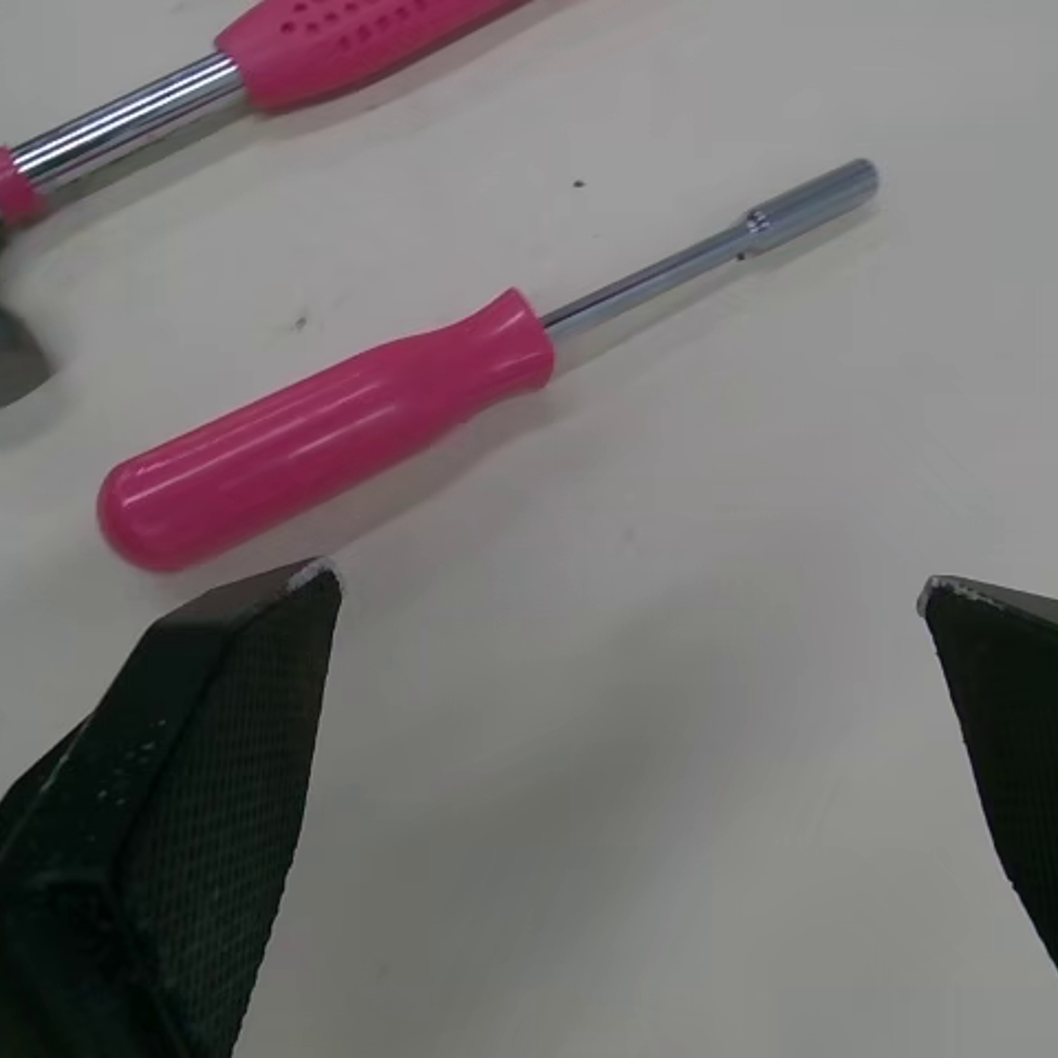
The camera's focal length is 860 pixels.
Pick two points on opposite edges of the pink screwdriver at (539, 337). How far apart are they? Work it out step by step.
Actual size ≈ 17.4 cm
Opposite edges: (108, 536), (879, 182)
Size in pixels = √((879 − 108)² + (536 − 182)²) = 848 px
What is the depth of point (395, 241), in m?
0.177
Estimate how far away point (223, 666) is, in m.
0.067
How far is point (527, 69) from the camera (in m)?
0.188
